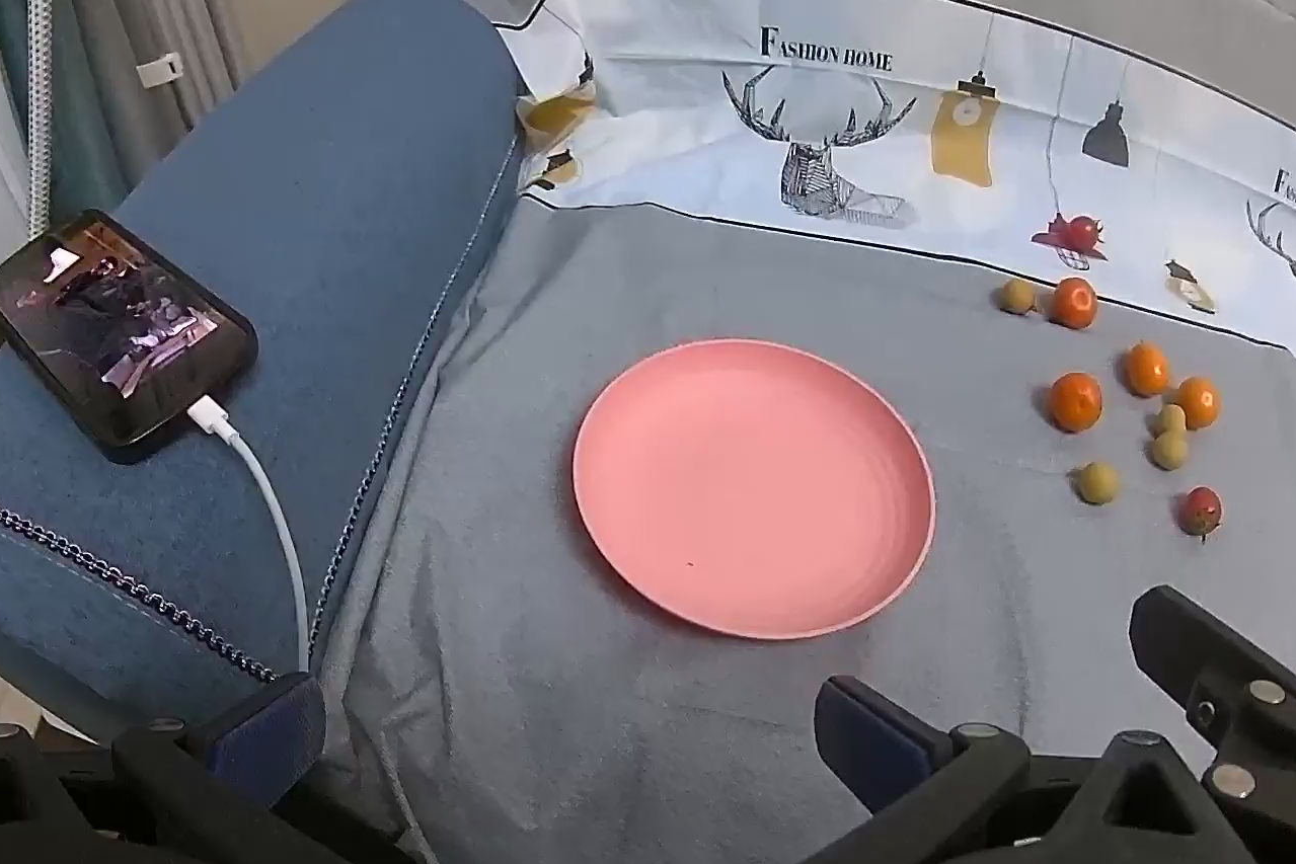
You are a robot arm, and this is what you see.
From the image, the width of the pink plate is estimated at 201 millimetres.
